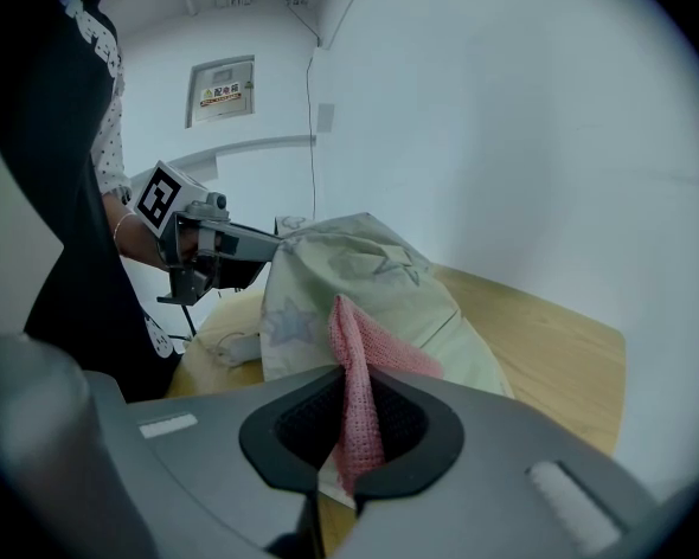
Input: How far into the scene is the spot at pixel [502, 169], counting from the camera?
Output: 24.7cm
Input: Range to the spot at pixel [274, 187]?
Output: 104.4cm
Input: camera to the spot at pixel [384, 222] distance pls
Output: 71.1cm
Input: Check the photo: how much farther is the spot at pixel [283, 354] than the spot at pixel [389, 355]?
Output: 3.7cm
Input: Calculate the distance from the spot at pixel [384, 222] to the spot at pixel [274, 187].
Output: 80.3cm
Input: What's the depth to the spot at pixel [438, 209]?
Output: 44.2cm
